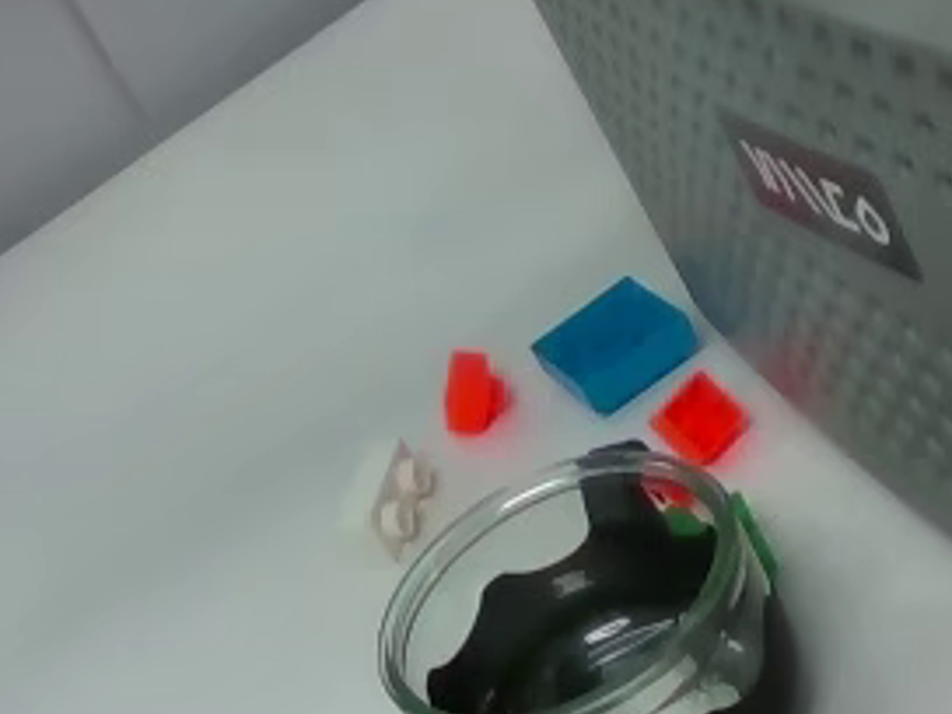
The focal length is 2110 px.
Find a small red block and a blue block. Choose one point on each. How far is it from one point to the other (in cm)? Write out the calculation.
Small red block: pixel (705, 418), depth ≈ 49.3 cm
Blue block: pixel (628, 337), depth ≈ 52.7 cm
Offset in the image plane ≈ 2.6 cm
Depth offset = 52.7 - 49.3 = 3.4 cm
Straight-line distance = √(offset in the image plane² + depth offset²) = √(2.6² + 3.4²) = 4.3 cm
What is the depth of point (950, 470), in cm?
39.5
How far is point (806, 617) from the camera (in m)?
0.44
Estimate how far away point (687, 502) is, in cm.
42.5
